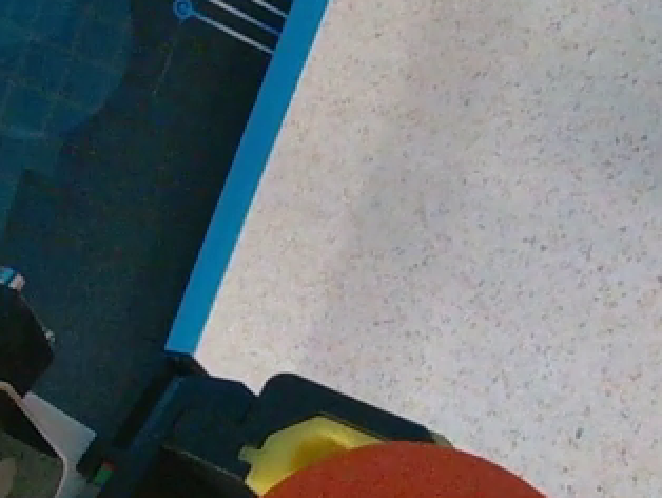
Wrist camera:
From the camera's viewpoint, the closer of the spot at pixel [24, 184] and the spot at pixel [456, 41] is the spot at pixel [456, 41].
From the camera's viewpoint, the closer of the spot at pixel [150, 121] and the spot at pixel [492, 222] is the spot at pixel [492, 222].
Along the viewing axis, the spot at pixel [386, 334] lies beyond the spot at pixel [15, 494] by 40.1 cm.
The depth of the spot at pixel [5, 494] is 13.8 cm.
